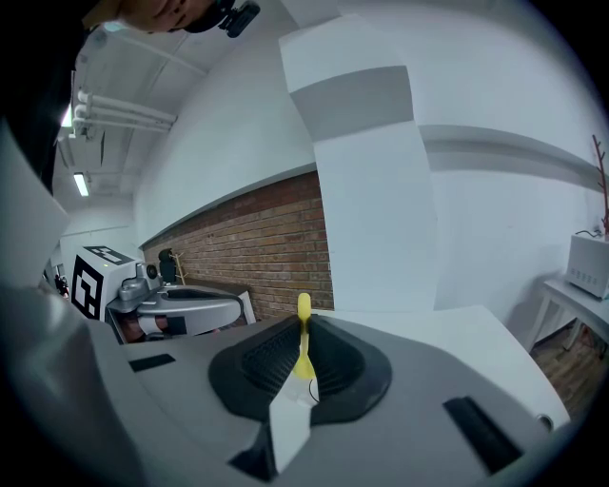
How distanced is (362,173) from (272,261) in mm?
700

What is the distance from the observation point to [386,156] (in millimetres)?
409

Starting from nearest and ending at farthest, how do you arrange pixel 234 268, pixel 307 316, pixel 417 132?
pixel 307 316
pixel 417 132
pixel 234 268

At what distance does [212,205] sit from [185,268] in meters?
1.099

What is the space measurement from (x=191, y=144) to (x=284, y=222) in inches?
46.04

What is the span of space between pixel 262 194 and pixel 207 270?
0.963m

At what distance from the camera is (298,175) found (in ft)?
2.409

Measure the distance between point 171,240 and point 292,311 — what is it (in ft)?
6.261

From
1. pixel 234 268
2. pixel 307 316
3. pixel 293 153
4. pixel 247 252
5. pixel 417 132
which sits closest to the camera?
pixel 307 316

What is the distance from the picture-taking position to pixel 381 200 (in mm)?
445

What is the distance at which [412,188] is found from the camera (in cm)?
39.5

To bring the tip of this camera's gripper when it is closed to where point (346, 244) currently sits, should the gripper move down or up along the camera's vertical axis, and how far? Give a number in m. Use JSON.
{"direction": "up", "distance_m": 0.055}

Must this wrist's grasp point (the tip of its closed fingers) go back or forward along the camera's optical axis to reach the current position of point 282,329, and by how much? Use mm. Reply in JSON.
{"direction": "back", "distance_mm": 25}

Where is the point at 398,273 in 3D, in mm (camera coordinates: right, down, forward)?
(329, 100, 456)

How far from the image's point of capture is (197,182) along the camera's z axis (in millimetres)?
915

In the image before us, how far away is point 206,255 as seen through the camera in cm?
120.4

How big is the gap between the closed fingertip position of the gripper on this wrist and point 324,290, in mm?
730

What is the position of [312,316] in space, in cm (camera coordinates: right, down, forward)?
(0.5, 5.3, 10.0)

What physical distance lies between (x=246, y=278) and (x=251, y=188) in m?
0.638

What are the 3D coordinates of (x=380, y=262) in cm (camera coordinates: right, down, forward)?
(26.6, 6.0, 47.9)

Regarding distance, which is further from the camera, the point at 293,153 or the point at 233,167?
the point at 233,167

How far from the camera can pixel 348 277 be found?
53.8cm

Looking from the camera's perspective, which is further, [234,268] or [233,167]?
[234,268]

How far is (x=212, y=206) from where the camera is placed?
100.9 cm

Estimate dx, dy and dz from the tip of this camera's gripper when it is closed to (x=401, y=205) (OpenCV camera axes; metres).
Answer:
(0.325, -0.185, 0.314)

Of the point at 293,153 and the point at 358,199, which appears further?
the point at 293,153

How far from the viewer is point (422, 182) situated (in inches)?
14.77
